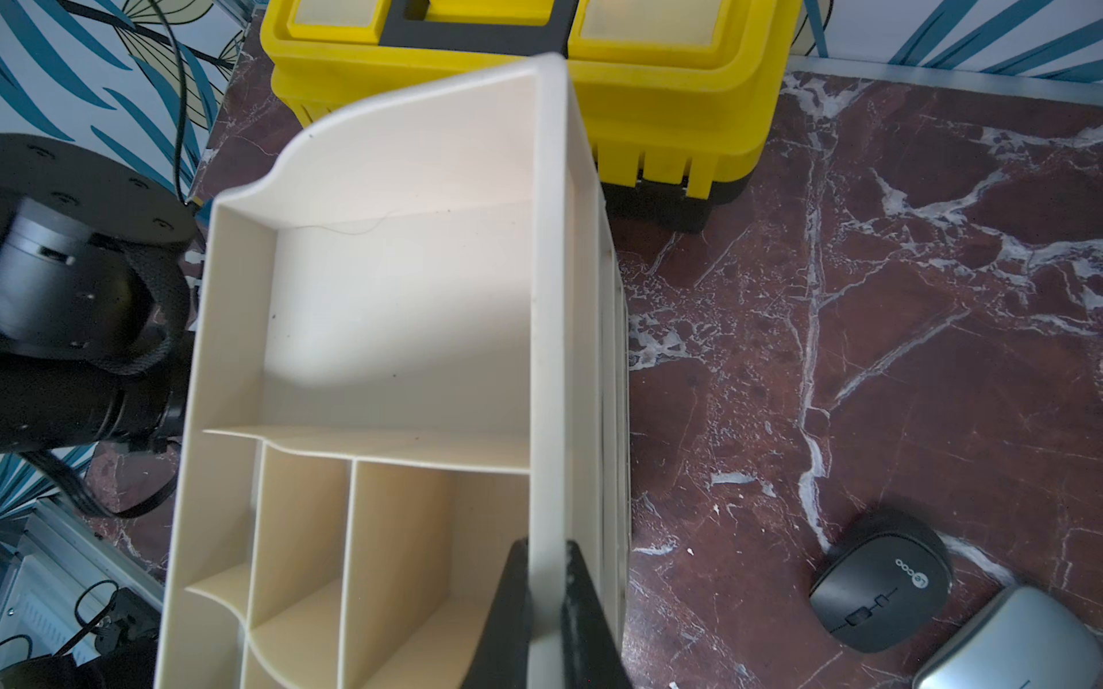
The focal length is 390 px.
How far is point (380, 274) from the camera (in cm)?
16.4
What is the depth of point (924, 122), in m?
0.320
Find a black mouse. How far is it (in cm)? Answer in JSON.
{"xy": [886, 575], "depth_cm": 27.0}
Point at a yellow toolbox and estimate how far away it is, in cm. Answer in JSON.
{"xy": [675, 65], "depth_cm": 20.1}
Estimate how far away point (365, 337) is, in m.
0.164
